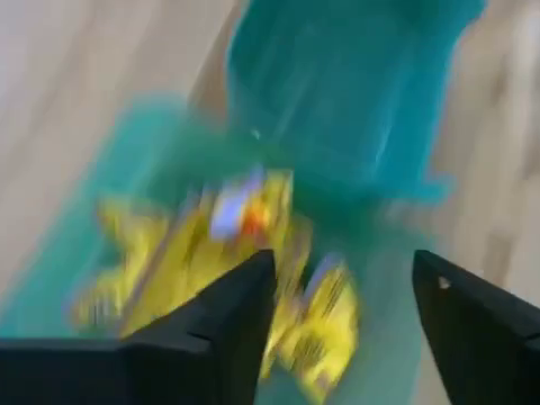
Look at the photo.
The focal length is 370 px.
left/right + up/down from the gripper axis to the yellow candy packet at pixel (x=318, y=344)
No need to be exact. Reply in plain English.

1cm to the left and 10cm down in the end effector's frame.

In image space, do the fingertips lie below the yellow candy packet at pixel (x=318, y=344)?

No.

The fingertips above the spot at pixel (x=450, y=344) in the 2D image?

Yes.

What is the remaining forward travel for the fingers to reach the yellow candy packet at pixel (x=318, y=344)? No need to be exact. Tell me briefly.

8cm forward.

